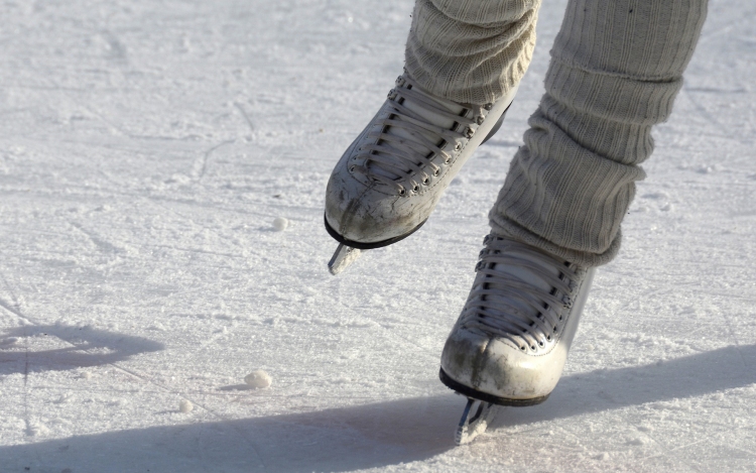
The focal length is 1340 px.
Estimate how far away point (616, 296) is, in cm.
140.0
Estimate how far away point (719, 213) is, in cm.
162.4
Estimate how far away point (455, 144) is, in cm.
125.6
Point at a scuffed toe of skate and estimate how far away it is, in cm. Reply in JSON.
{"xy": [496, 369], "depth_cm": 110.1}
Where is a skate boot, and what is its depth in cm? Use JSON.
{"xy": [514, 328], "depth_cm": 113.3}
